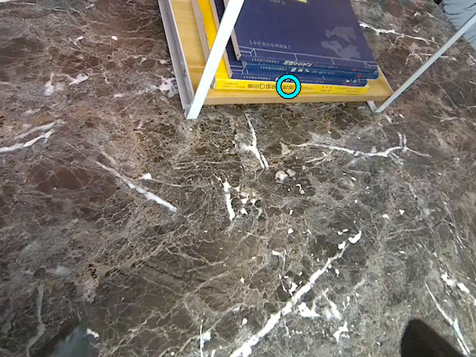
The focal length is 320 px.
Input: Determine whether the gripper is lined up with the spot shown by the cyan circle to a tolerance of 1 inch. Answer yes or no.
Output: no
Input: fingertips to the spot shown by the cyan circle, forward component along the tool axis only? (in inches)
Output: 11.9 inches
